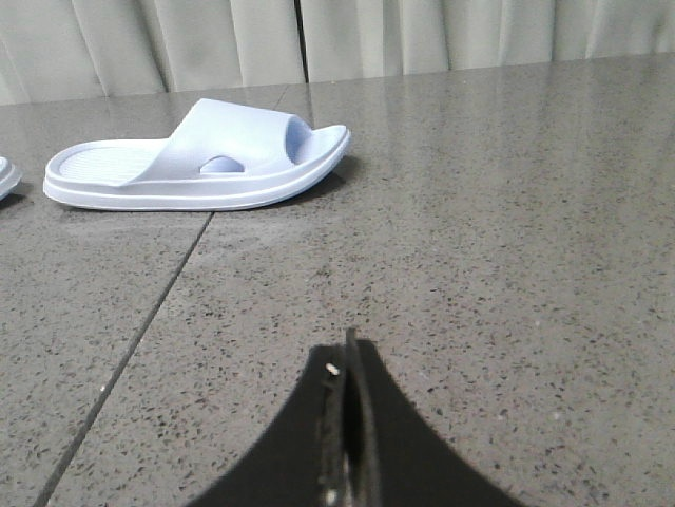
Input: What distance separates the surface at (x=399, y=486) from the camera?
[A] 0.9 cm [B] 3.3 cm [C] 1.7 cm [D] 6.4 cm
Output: D
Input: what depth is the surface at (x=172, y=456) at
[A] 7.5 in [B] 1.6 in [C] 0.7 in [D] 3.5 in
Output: A
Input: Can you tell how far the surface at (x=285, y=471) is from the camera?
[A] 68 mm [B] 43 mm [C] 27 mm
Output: A
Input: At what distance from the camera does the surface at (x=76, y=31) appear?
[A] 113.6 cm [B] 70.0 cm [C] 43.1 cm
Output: B
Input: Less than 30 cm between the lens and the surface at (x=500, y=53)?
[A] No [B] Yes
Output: A
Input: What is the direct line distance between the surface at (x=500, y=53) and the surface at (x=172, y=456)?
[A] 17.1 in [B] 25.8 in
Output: B
